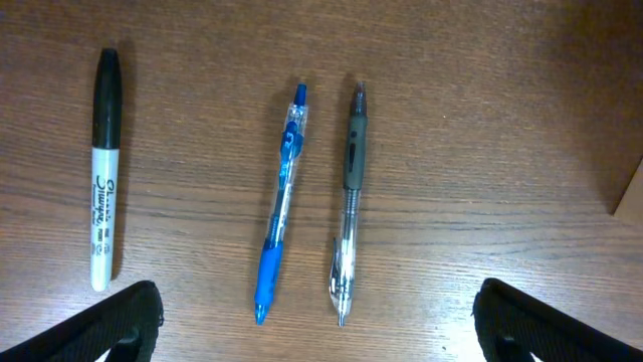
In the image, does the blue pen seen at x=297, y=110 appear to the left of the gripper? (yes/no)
yes
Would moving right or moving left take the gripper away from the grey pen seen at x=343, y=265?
left
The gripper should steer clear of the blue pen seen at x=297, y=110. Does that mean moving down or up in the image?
down
